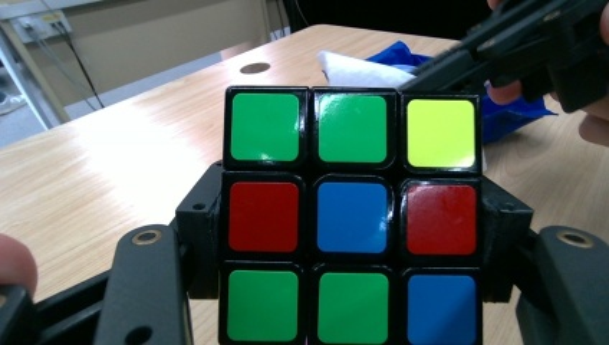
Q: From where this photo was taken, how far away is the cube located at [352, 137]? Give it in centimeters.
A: 7.3
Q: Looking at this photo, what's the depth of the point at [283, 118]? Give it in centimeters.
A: 7.3
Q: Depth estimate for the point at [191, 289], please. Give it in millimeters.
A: 77
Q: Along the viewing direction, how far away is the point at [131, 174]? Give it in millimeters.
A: 300
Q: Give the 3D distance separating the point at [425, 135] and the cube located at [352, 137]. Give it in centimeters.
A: 1.7
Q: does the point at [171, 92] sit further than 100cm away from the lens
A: No
